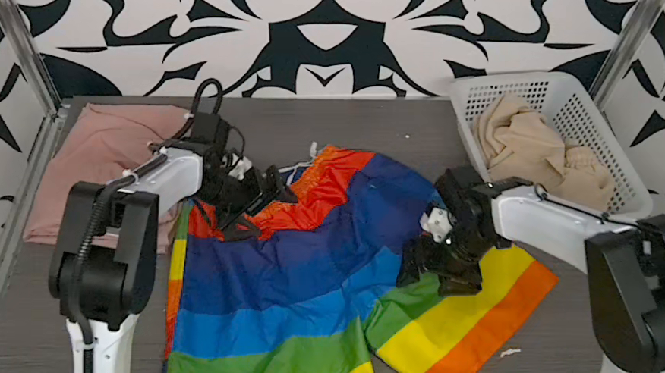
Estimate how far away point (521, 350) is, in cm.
89.4
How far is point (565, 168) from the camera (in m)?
1.037
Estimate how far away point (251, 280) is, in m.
0.950
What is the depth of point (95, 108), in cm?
119.1
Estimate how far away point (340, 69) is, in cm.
123.5
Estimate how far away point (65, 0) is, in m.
1.096
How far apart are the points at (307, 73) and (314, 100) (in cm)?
6.8
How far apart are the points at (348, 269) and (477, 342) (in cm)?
22.7
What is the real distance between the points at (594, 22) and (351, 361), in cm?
82.3
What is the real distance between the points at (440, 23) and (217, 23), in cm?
44.4
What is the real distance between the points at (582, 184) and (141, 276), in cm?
77.8
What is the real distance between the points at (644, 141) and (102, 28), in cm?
109.8
